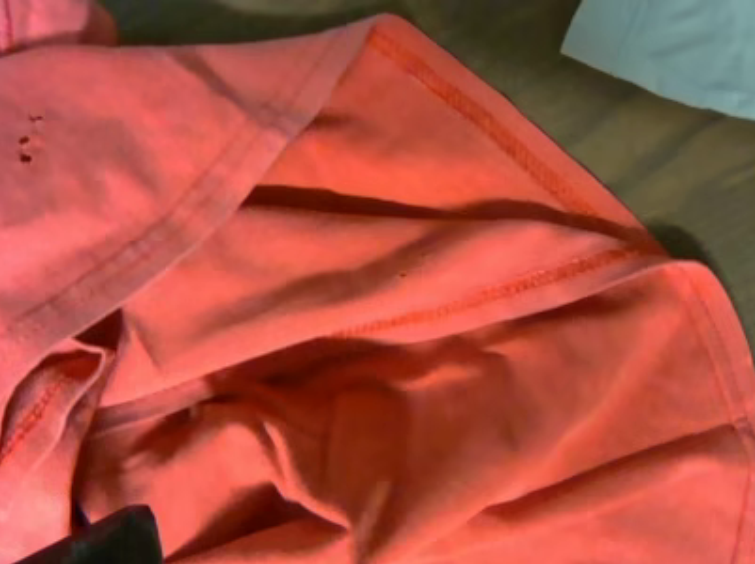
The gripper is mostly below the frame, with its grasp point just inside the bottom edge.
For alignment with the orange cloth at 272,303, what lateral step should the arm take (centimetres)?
6.3 centimetres left
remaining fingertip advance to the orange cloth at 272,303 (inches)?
approx. 4.5 inches
